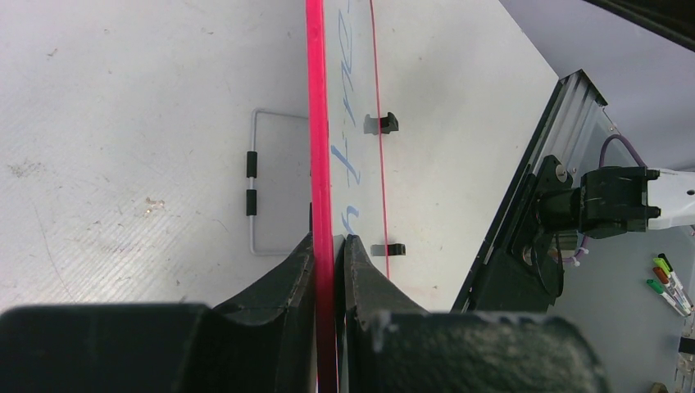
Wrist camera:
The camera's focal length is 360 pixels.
Operator: what's the gap in depth from the spot at pixel 90,67 to the spot at pixel 611,121
Report lengths in millimeters.
Robot: about 383 millimeters
Operator: So how far away from us is the spot at pixel 331,209 in this picture, in millimeters?
Robot: about 116 millimeters
Operator: What is the distance between the camera and the spot at pixel 266,164, in millimeters?
Robot: about 372 millimeters
Operator: depth check: the spot at pixel 616,316 vs the spot at pixel 224,56, which is farther
Robot: the spot at pixel 616,316
Operator: Give me the range from the camera to the spot at pixel 177,37. Report lengths in millimeters.
Robot: about 347 millimeters
